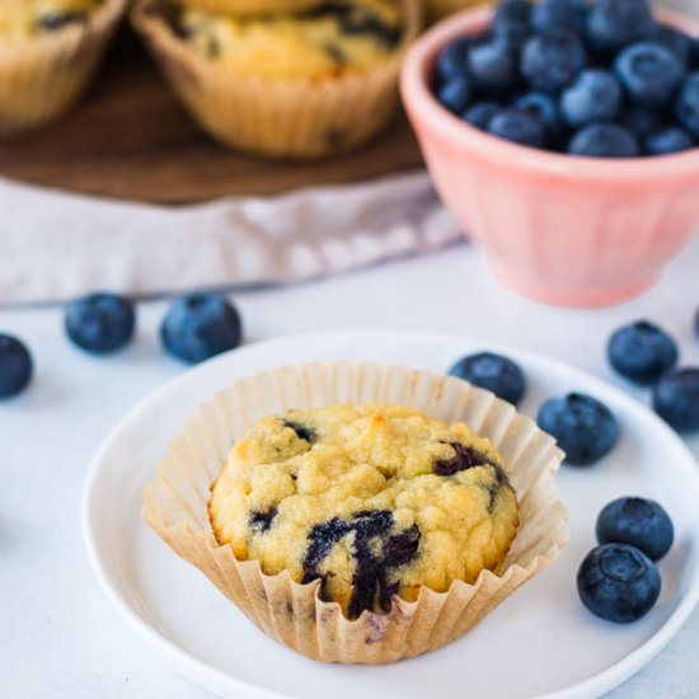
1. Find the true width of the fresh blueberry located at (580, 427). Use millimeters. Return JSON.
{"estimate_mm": 17}
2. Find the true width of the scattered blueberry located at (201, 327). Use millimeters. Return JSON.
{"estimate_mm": 19}
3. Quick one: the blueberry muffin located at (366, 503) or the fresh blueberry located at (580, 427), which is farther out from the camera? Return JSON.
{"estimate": "fresh blueberry"}
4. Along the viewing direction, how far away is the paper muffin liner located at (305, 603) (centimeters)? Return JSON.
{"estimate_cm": 29.4}
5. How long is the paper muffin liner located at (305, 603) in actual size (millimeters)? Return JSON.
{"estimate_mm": 80}
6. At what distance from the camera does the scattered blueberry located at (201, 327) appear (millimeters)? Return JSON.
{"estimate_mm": 386}
